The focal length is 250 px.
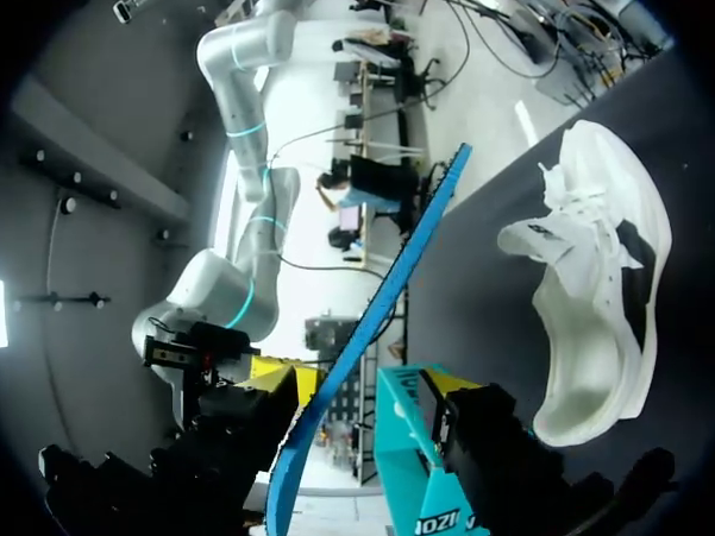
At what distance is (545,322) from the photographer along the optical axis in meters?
0.157

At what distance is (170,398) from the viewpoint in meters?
2.289

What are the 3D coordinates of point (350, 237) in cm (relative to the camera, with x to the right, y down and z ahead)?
(-8.7, -37.8, 306.1)

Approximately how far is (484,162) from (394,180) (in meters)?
0.858

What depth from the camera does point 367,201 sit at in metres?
2.214

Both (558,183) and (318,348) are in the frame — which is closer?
(558,183)

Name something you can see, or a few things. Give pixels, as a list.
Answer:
- insole (362, 335)

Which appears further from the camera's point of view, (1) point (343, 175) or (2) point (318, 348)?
(2) point (318, 348)

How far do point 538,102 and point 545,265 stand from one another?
53.14 inches

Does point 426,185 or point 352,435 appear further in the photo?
point 352,435

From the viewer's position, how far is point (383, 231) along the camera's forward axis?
331.5cm

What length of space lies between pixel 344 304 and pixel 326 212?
1244 millimetres

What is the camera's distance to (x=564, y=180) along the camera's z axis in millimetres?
152

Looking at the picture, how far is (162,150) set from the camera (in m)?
2.229

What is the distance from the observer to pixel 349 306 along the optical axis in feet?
10.346

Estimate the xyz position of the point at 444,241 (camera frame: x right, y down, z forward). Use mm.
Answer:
(219, -67, 607)

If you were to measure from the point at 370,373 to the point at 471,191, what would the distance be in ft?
8.270

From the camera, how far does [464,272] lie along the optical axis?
19.64 inches
